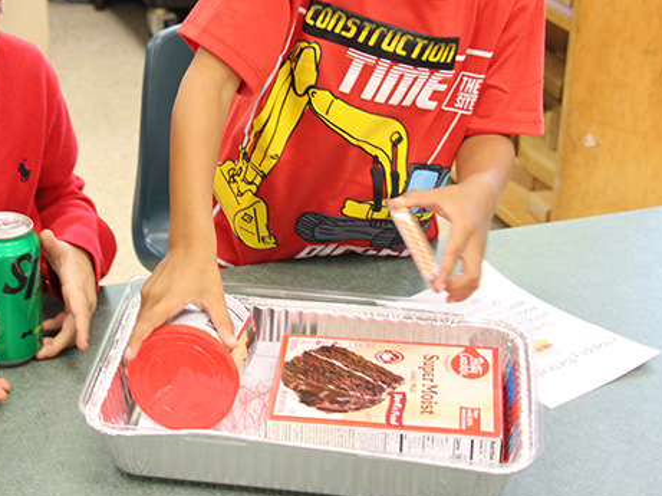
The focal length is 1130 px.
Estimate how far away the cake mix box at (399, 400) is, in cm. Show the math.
Edges: (274, 387), (503, 408)
Physical size ~ 17.8 cm
Apparent size = sqrt((503 - 274)**2 + (408 - 387)**2) = 230 px
Depth = focal length * physical size / apparent size = 1130 * 17.8 / 230 = 87.5 cm
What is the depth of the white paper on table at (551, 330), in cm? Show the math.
Edges: (409, 297), (659, 351)
Physical size ~ 24.4 cm
Apparent size = sqrt((659 - 409)**2 + (351 - 297)**2) = 256 px
Depth = focal length * physical size / apparent size = 1130 * 24.4 / 256 = 107.7 cm
